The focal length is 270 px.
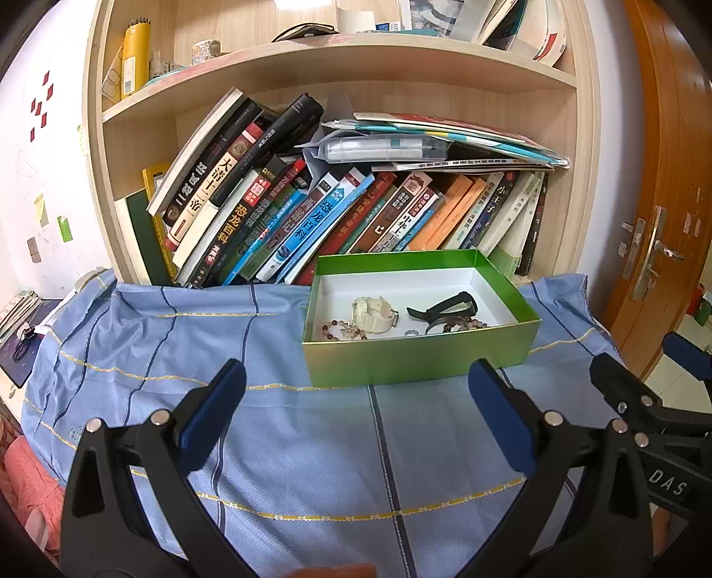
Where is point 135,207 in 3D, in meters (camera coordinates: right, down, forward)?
(-0.384, -0.131, 0.346)

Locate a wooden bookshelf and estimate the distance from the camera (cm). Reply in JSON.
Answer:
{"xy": [338, 75], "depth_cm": 39.4}

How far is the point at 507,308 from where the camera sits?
0.352 meters

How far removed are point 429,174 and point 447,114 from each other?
21.2 centimetres

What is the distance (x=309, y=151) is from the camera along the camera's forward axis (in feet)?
1.135

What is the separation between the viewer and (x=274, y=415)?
26.7cm

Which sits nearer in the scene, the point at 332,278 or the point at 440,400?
the point at 440,400

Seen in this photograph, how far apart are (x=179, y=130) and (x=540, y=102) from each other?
2.497 feet

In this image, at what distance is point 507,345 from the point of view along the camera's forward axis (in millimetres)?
283

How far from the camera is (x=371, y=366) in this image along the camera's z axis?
284mm

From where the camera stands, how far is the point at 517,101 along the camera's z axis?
0.412 metres

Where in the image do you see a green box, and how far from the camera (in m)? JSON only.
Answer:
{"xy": [418, 360], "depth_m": 0.282}

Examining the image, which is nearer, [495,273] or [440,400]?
[440,400]

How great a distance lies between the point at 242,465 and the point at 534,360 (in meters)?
0.375

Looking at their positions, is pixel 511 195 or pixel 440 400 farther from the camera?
pixel 511 195

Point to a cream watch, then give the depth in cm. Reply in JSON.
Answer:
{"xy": [373, 312], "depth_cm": 38.0}

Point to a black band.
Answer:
(445,307)

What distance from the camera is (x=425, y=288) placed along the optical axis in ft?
1.523

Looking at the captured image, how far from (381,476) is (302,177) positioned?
386 mm

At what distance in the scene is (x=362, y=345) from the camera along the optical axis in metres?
0.266

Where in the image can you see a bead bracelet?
(339, 330)

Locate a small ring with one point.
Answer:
[410, 332]

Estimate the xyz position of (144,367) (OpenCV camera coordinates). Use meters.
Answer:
(-0.326, 0.129, 0.313)
